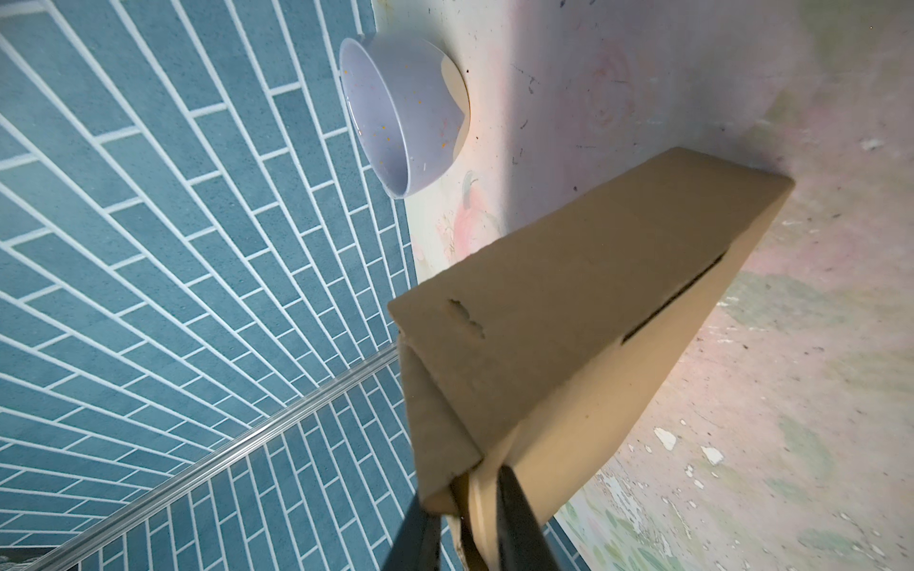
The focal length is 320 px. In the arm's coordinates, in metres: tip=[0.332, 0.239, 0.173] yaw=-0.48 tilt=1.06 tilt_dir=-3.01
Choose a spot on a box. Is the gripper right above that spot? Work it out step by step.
Box: pixel (547, 334)
Going straight down, the gripper lands at: (754, 242)
Error right in the image: about -0.013 m
Error up in the image: about 0.027 m, after correcting for the viewing angle (in raw pixels, the point is below the landing spot)
Image right, in the arm's axes = (cos(yaw), sin(yaw)) = (cos(-0.48), sin(-0.48)) = (0.887, -0.462)
Image up, in the arm's axes = (-sin(yaw), cos(yaw)) = (0.462, 0.887)
Move = error right * image right + error up * image up = -0.013 * (0.887, -0.462) + 0.027 * (0.462, 0.887) = (0.001, 0.030) m
Target = tip + move = (0.332, 0.239) + (0.001, 0.030) = (0.333, 0.269) m
Length of the move = sqrt(0.001^2 + 0.030^2) = 0.030 m
Lined up (within 0.02 m)? 0.030 >= 0.02, so no
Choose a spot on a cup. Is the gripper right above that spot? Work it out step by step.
Cup: pixel (404, 90)
Going straight down, the gripper lands at: (754, 242)
Error right in the image: about -0.217 m
Error up in the image: about -0.008 m, after correcting for the viewing angle (in raw pixels, the point is above the landing spot)
Image right, in the arm's axes = (cos(yaw), sin(yaw)) = (cos(-0.48), sin(-0.48)) = (0.887, -0.462)
Image up, in the arm's axes = (-sin(yaw), cos(yaw)) = (0.462, 0.887)
Move = error right * image right + error up * image up = -0.217 * (0.887, -0.462) + (-0.008) * (0.462, 0.887) = (-0.196, 0.093) m
Target = tip + move = (0.332, 0.239) + (-0.196, 0.093) = (0.136, 0.332) m
Length of the move = sqrt((-0.196)^2 + 0.093^2) = 0.217 m
Lined up (within 0.02 m)? 0.217 >= 0.02, so no
